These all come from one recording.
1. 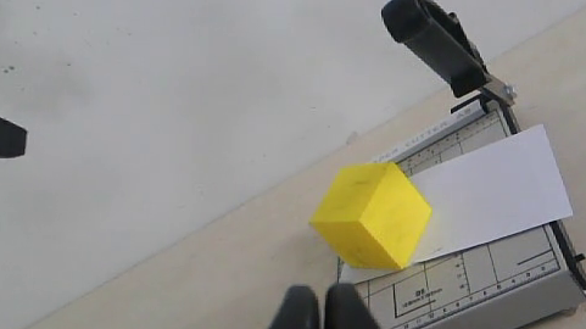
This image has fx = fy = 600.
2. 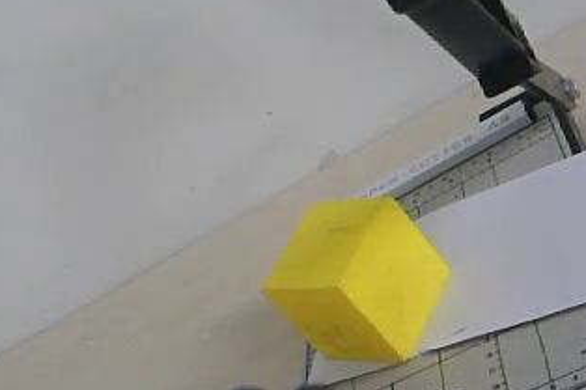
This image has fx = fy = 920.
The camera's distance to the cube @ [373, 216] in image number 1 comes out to 0.442 metres.
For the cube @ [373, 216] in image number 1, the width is 0.083 metres.
